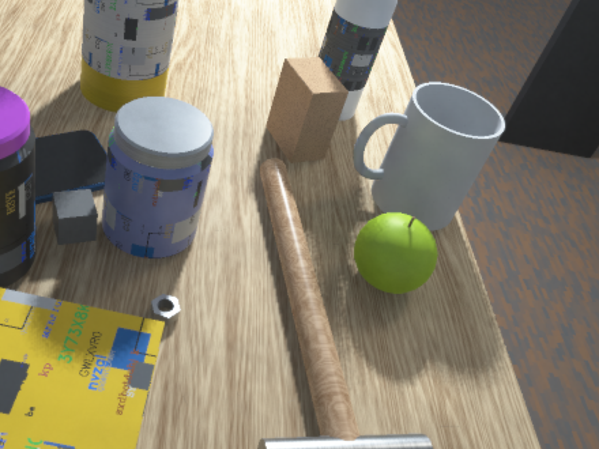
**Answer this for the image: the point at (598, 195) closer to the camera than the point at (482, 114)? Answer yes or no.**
No.

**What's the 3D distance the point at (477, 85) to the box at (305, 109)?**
Roughly 87.0 inches.

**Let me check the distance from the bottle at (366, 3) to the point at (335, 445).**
Roughly 16.6 inches.

